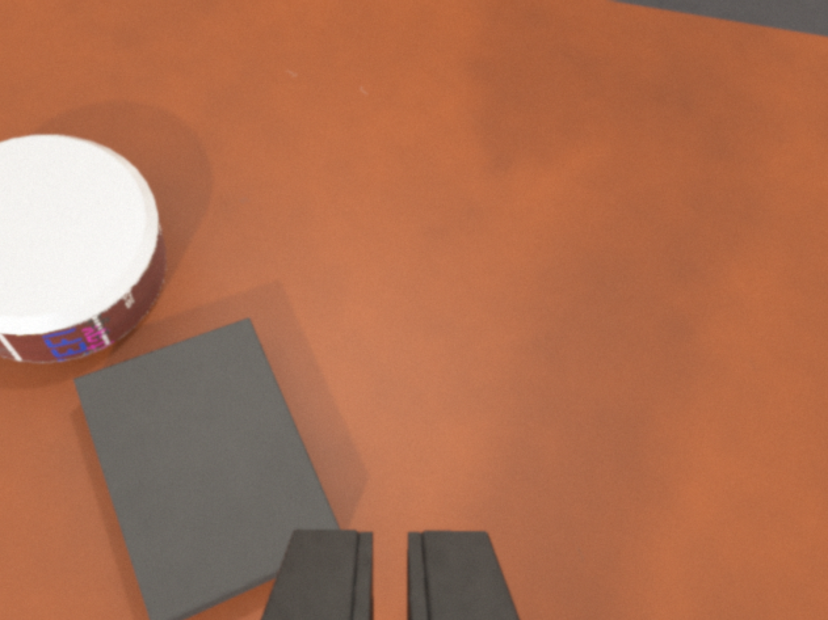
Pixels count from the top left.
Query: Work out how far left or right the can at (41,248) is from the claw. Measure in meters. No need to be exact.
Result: For the can at (41,248): 0.12 m to the left.
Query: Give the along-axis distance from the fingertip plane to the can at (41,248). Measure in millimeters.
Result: Approx. 158 mm.
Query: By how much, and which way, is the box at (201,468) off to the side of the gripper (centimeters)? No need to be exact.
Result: 6 cm to the left, more or less.
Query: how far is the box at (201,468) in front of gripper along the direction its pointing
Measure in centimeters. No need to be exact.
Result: Looks like 13 cm.
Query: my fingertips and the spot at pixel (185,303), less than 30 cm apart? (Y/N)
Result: Y.
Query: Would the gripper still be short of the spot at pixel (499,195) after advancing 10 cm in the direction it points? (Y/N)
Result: Y.
